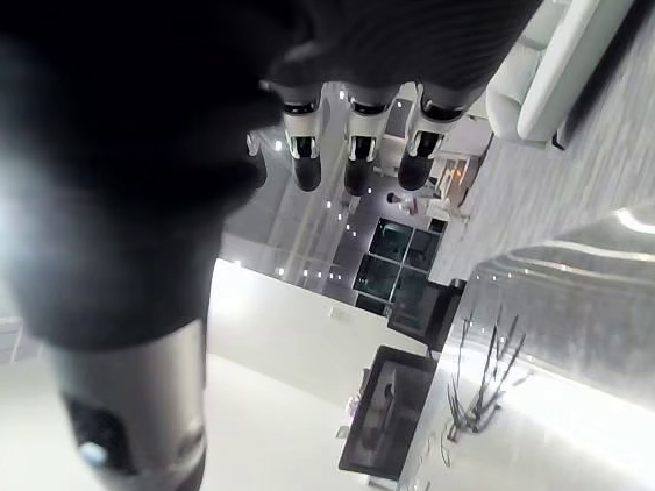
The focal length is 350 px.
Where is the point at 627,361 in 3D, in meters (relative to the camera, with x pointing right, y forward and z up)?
(0.135, 0.163, -0.052)

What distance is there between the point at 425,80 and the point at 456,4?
0.026 m

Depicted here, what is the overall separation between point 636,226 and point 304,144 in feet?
0.599

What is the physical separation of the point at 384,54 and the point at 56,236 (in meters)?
0.074

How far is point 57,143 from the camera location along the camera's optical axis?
46mm

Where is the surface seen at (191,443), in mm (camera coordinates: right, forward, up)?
(-30, 75, -44)

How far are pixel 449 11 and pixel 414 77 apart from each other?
0.020 m

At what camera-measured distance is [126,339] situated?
6.0 centimetres

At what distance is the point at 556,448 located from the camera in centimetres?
19.7

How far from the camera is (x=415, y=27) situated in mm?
74

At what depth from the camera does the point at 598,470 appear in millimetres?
157

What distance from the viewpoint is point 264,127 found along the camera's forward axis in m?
0.061

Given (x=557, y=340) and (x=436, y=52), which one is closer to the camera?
(x=436, y=52)

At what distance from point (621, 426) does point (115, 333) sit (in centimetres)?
19.6

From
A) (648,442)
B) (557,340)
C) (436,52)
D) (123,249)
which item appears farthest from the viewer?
(557,340)

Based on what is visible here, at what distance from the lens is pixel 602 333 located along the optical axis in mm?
193

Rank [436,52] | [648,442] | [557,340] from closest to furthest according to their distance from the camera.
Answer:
[436,52], [648,442], [557,340]

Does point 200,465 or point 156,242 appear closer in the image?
point 156,242

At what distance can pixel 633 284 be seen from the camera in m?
0.178

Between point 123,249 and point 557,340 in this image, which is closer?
point 123,249

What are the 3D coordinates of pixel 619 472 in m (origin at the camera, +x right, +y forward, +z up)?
(0.118, 0.143, -0.092)

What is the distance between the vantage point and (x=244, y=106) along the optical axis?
0.054 metres

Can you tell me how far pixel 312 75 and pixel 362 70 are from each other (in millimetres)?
14
